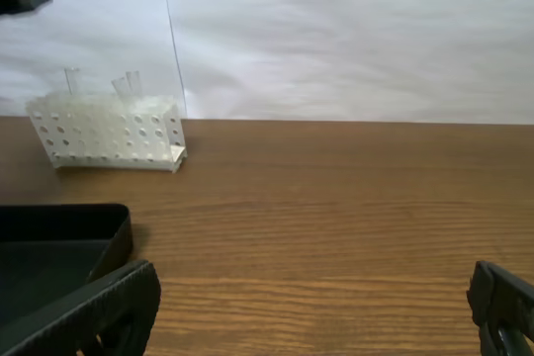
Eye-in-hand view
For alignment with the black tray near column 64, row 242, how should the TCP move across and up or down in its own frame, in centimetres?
In the gripper's frame, pointing the fingers straight at the black tray near column 64, row 242 calls for a shift of 26.4 cm left and 14.3 cm down.
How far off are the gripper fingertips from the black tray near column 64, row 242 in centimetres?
The black tray is located 35.5 cm from the end effector's fingertips.
